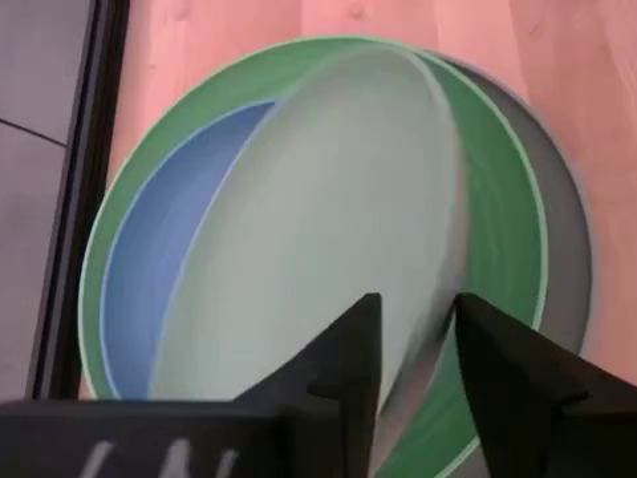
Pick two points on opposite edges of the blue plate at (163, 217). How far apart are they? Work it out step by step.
Physical size ≈ 14.8 cm
Opposite edges: (106, 373), (216, 120)
Size in the image = √((216 - 106)² + (373 - 120)²) = 276 px
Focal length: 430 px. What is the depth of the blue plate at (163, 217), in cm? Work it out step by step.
Distance = focal length · physical size / size in the image = 430 · 14.8 / 276 = 23.1 cm
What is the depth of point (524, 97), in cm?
24.1
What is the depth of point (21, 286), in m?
1.42
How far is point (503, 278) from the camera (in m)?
0.19
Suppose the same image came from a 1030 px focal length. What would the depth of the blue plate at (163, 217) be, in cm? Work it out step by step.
Distance = focal length · physical size / size in the image = 1030 · 14.8 / 276 = 55.2 cm
